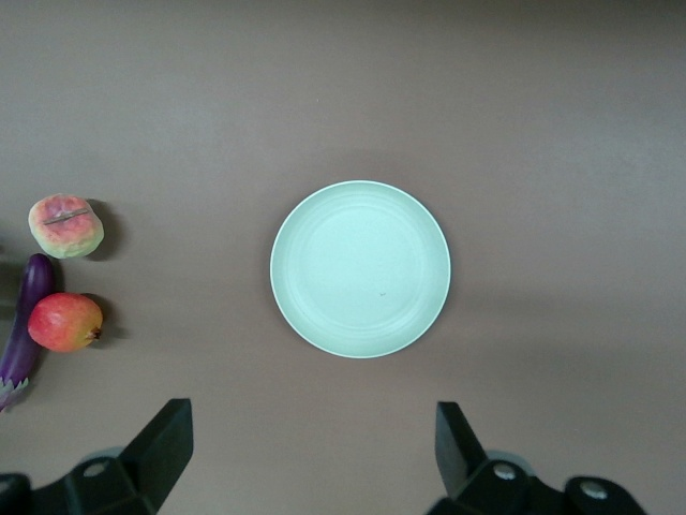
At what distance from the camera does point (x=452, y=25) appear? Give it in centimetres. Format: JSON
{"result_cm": 50.1}

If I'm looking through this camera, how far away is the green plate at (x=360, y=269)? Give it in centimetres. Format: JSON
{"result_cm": 54.5}

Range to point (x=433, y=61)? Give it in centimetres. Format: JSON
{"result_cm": 50.8}

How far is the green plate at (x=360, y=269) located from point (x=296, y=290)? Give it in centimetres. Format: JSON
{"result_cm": 8.9}

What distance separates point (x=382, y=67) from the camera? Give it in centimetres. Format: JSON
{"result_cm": 51.2}

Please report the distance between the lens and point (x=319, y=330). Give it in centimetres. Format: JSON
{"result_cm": 55.0}

